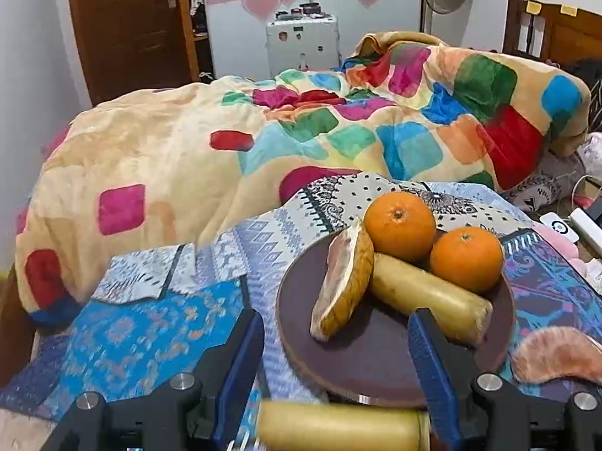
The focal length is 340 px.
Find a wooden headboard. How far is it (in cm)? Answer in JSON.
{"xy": [567, 38], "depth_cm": 101.5}
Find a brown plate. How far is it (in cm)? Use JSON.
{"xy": [365, 363], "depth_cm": 23.4}
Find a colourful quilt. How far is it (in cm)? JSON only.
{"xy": [148, 169], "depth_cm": 50.6}
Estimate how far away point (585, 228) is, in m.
0.573
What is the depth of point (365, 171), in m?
0.537
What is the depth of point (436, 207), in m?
0.392
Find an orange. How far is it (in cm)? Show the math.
Pixel: (398, 222)
Edges: (365, 214), (435, 235)
Size in pixels = sqrt((435 - 365)^2 + (235 - 214)^2) = 73 px
Actual size ≈ 6.4 cm
Distance from the camera = focal length * actual size / size in pixels = 340 * 6.4 / 73 = 29.8 cm
